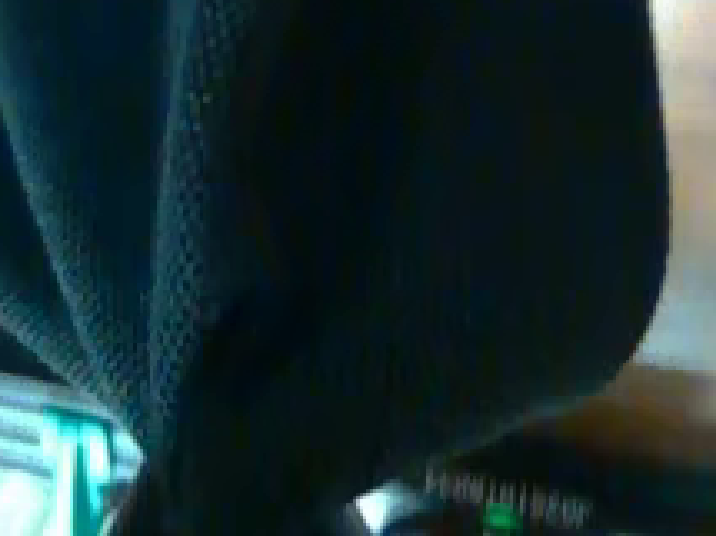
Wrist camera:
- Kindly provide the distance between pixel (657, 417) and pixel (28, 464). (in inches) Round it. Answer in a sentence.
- Taking depth into account, pixel (657, 417) and pixel (28, 464) are 8 inches apart.
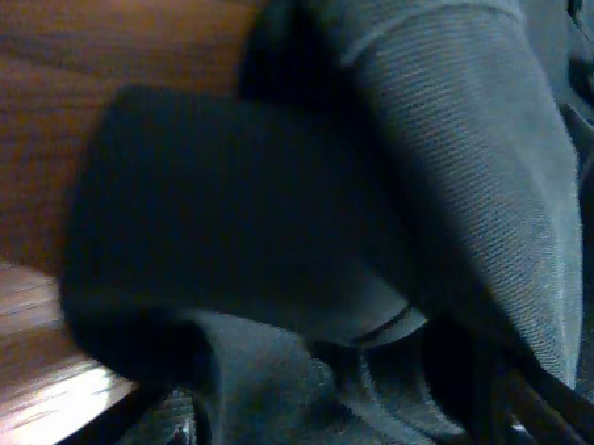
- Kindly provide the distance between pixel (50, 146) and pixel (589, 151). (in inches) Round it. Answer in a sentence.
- Taking depth into account, pixel (50, 146) and pixel (589, 151) are 6 inches apart.
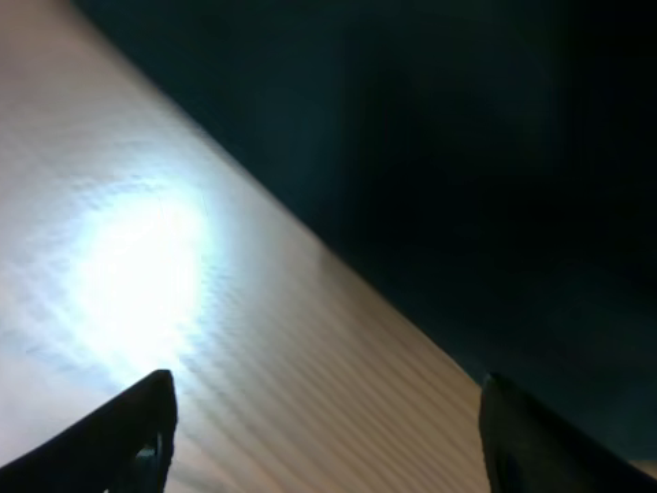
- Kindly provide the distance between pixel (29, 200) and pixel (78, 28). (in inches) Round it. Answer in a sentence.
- Taking depth into account, pixel (29, 200) and pixel (78, 28) are 2 inches apart.
